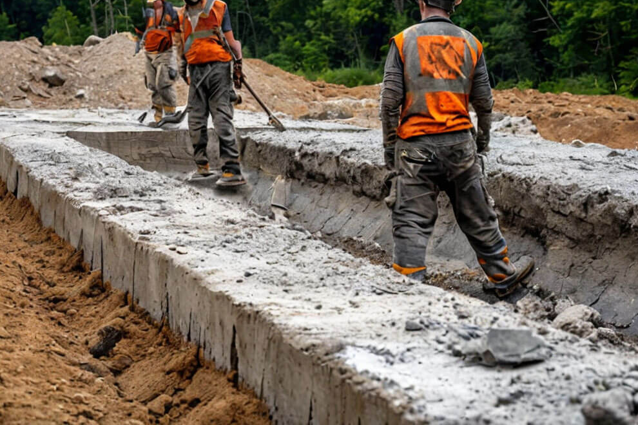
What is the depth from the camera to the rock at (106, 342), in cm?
466.8
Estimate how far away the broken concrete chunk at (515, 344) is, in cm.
313.3
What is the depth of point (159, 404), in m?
3.92
